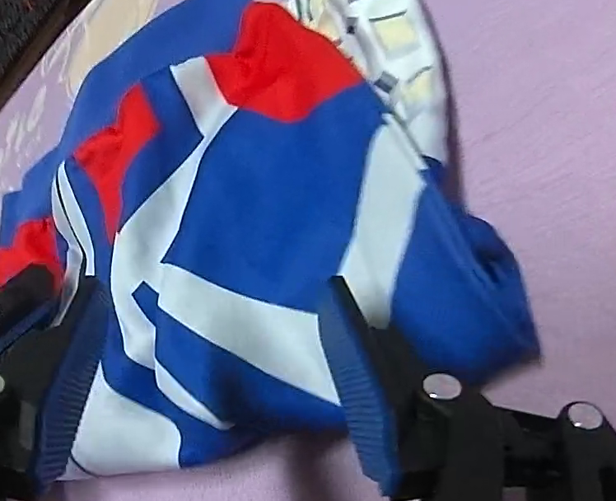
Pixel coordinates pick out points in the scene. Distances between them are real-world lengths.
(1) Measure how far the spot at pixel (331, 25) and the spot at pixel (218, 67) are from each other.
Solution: about 5.5 cm
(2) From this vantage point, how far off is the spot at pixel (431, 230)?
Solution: about 13.1 cm
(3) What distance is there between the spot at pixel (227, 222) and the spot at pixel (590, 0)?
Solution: about 14.8 cm
